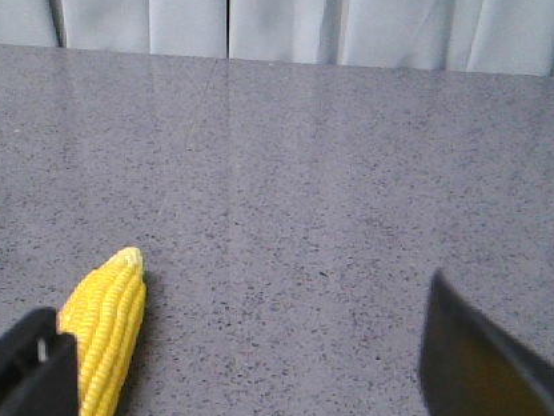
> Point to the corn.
(x=107, y=332)
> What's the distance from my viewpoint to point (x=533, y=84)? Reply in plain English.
From where the picture was taken, point (x=533, y=84) is about 70.8 cm away.
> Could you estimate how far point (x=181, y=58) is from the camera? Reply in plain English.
The photo places point (x=181, y=58) at a depth of 72.9 cm.
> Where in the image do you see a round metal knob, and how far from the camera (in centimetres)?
I can't answer that: there isn't a round metal knob in the photo.
